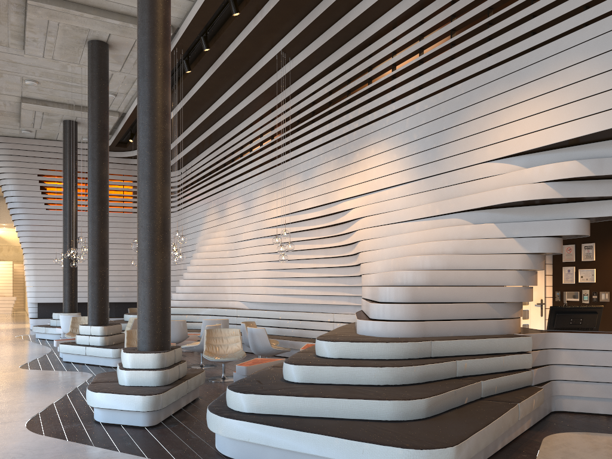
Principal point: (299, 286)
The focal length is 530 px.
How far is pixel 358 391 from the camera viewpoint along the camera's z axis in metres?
4.45

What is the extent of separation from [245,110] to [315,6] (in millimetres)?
4009

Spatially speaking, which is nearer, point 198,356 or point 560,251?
point 560,251

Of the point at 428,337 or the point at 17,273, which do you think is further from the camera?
the point at 17,273

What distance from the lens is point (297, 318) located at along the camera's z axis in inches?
432

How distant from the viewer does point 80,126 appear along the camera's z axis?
1505 cm

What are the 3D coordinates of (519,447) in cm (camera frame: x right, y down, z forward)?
(197, 144, 472)

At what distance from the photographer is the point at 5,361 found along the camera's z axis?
1002 centimetres

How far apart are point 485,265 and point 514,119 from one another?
1.61 meters

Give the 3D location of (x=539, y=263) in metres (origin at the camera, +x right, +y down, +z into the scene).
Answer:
(2.67, -0.25, 5.87)

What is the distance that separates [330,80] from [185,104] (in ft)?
15.4

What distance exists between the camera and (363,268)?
815cm

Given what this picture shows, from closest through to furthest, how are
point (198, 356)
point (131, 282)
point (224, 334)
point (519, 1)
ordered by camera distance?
point (519, 1)
point (224, 334)
point (198, 356)
point (131, 282)

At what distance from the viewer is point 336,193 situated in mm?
8896

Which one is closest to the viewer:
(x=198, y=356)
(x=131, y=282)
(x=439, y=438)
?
(x=439, y=438)

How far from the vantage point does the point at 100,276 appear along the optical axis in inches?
385

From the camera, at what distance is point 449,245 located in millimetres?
6165

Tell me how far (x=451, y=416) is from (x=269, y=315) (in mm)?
7488

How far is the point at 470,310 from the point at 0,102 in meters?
13.3

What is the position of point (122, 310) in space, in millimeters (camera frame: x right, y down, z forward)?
(-6156, 833, 18319)

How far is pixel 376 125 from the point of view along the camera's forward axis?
312 inches

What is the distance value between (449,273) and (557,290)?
3.65m
